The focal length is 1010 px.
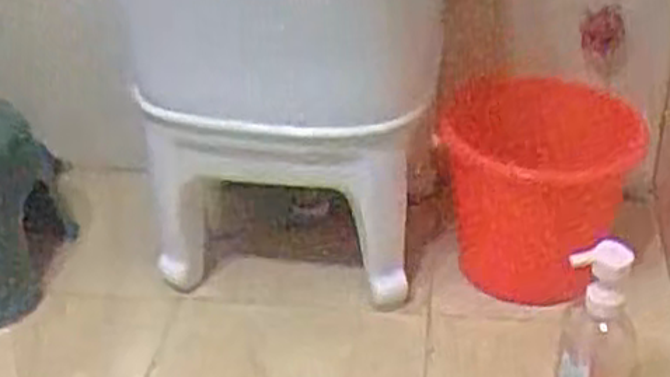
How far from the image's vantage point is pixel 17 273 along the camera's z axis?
4.071 ft

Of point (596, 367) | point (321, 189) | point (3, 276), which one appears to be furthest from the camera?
point (3, 276)

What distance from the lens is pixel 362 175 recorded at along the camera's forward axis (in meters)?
1.105

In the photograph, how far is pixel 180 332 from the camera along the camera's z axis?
116.5 centimetres

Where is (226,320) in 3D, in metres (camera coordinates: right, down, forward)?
(-0.126, 0.153, 1.173)

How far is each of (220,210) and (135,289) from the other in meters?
0.139

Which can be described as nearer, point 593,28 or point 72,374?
point 72,374

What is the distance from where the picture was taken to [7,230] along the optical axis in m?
1.244

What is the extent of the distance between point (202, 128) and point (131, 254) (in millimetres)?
261

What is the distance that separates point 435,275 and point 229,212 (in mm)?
262

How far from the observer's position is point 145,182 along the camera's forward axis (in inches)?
52.03

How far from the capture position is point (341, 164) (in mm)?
1077

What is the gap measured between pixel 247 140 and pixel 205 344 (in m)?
0.258

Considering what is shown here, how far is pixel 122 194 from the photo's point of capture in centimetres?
131.7

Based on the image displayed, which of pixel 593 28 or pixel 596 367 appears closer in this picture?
pixel 596 367

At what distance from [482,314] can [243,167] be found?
317mm

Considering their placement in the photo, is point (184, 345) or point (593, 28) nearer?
point (184, 345)

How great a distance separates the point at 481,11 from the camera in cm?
112.7

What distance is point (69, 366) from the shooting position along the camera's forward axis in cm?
116.5

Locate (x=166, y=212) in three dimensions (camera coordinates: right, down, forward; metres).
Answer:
(-0.207, 0.030, 1.253)

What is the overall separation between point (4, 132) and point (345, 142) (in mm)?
459

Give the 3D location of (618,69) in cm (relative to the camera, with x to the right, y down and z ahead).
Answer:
(38.3, -16.1, 134.9)

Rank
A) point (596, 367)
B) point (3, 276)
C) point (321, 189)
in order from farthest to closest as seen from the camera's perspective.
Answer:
1. point (3, 276)
2. point (321, 189)
3. point (596, 367)
